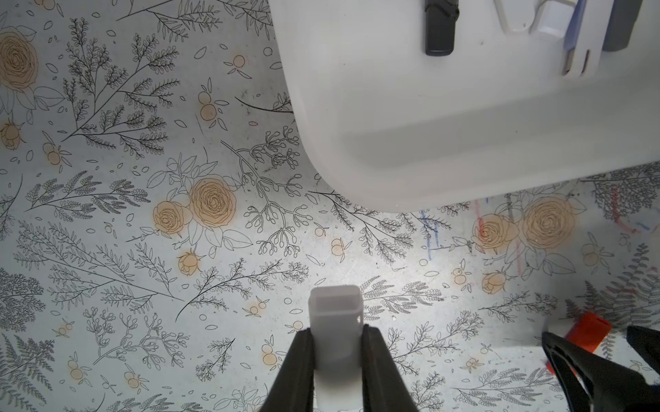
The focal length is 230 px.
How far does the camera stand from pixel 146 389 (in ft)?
0.72

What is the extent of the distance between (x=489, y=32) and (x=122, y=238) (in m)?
0.31

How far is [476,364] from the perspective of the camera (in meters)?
0.19

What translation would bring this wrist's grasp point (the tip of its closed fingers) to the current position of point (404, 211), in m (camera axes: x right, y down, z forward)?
(0.035, -0.048, 0.019)

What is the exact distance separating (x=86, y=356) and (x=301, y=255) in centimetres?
23.1

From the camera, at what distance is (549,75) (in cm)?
15.0

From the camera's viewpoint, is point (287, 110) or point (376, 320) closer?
point (287, 110)

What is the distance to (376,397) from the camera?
63 mm

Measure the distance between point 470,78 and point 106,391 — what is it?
0.40m

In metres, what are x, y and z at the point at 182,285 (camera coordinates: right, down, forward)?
(-0.129, 0.064, 0.199)

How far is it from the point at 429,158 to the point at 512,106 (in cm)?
6.1

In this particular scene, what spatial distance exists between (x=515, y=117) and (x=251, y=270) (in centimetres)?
22.1

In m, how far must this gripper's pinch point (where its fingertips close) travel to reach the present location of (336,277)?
0.09

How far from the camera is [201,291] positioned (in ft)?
0.65

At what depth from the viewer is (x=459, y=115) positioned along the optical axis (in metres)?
0.16

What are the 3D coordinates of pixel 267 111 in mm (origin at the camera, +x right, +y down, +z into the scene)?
(-48, -65, 171)

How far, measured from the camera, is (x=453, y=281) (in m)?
0.18

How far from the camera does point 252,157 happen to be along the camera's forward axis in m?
0.18

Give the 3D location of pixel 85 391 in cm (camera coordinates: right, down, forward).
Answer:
(-24.0, 16.9, 22.5)

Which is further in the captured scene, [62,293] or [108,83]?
[62,293]

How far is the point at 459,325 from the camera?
18.9 cm

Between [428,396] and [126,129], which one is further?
[428,396]

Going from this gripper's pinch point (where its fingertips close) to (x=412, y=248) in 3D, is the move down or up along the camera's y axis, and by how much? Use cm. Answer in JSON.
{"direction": "up", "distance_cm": 2.0}

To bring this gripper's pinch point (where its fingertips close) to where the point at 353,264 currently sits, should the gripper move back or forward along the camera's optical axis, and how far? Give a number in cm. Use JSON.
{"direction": "forward", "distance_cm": 9.1}

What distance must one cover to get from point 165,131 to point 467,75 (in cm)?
22.1
